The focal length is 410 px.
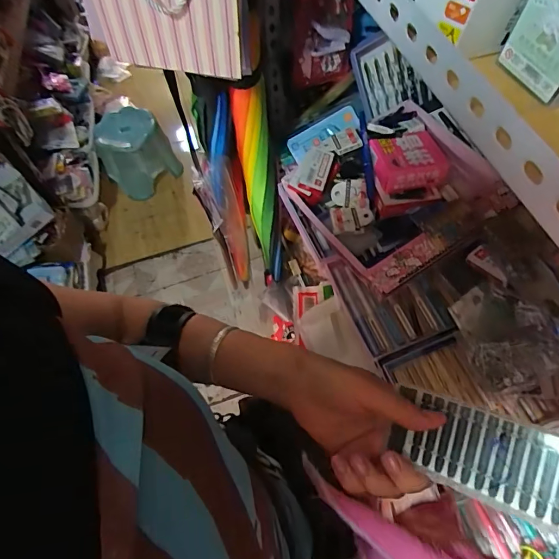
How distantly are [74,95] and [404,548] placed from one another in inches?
78.77

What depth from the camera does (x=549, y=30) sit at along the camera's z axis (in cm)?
22.4

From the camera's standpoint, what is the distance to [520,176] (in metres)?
0.206

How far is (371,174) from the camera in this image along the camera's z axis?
24.16 inches

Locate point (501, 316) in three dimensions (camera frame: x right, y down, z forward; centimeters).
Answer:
(28.9, 4.9, 53.3)

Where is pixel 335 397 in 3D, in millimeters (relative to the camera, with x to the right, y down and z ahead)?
(43, 90, 312)

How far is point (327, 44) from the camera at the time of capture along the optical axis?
0.594 meters

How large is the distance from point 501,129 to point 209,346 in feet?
0.924

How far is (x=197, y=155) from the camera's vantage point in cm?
68.3

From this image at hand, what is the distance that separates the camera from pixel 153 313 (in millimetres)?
396

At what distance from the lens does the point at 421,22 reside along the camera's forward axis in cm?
26.2

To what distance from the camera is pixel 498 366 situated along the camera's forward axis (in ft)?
1.611

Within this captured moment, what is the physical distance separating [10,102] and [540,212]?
1.449 meters

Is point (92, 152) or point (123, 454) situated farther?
point (92, 152)

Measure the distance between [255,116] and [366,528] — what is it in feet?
1.790

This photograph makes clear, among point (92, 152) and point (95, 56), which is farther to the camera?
point (95, 56)

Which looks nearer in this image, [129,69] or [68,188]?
[68,188]

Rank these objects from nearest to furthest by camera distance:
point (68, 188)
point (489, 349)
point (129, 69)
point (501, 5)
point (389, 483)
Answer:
point (501, 5), point (389, 483), point (489, 349), point (68, 188), point (129, 69)

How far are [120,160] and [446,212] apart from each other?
4.786 ft

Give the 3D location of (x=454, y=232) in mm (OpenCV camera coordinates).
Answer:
(233, -63, 544)

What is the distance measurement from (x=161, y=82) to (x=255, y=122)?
1902 millimetres

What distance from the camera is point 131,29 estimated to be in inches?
15.77

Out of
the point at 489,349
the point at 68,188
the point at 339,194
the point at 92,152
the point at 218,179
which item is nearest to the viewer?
the point at 489,349
